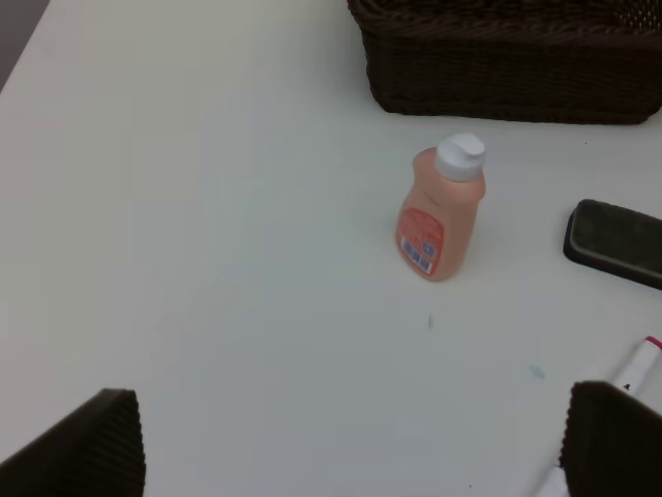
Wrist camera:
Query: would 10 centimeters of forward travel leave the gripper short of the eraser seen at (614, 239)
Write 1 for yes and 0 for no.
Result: 1
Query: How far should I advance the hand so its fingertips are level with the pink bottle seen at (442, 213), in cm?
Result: about 24.3 centimeters
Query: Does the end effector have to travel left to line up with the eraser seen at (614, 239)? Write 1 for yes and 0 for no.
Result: 0
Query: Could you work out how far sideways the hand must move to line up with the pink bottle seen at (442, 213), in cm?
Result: right by 5.9 centimeters
